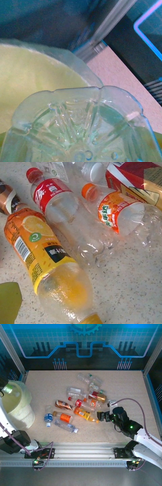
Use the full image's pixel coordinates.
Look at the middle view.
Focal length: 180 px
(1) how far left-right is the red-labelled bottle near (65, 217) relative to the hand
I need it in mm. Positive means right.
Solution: -64
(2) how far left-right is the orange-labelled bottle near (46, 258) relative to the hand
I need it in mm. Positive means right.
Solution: -76
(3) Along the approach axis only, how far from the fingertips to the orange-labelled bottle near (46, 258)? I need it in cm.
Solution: 11.1
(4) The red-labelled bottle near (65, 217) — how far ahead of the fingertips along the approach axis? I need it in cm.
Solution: 17.5
